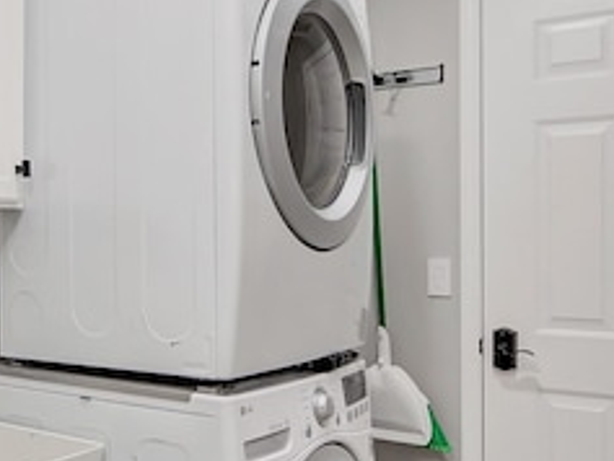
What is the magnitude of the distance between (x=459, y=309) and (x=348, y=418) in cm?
104

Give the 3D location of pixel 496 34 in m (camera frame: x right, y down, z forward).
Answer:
(0.57, -0.62, 2.90)

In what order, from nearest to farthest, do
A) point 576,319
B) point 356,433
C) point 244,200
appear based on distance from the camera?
point 244,200 < point 356,433 < point 576,319

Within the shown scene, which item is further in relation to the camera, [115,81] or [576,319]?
[576,319]

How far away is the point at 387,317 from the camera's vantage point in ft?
10.1

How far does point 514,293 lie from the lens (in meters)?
2.88

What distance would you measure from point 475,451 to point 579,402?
357 millimetres

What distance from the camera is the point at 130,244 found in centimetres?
170

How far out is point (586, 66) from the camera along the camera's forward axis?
2.79 m

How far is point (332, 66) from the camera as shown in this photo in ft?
6.64

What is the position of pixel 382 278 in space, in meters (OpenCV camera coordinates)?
(0.24, 0.17, 3.04)

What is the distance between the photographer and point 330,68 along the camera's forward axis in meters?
2.02

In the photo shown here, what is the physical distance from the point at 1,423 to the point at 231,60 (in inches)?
37.4

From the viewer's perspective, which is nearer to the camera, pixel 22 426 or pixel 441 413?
pixel 22 426

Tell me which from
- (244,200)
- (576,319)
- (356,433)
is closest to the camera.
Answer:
(244,200)

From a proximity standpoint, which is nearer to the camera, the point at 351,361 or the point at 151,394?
the point at 151,394

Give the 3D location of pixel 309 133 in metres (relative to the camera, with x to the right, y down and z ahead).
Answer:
(0.00, -0.21, 1.93)

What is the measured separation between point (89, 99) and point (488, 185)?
5.07ft

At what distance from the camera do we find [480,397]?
9.56 feet

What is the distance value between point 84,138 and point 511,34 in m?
1.61

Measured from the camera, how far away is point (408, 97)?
9.98 feet

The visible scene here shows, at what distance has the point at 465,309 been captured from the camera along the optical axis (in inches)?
115

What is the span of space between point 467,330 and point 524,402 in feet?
0.92
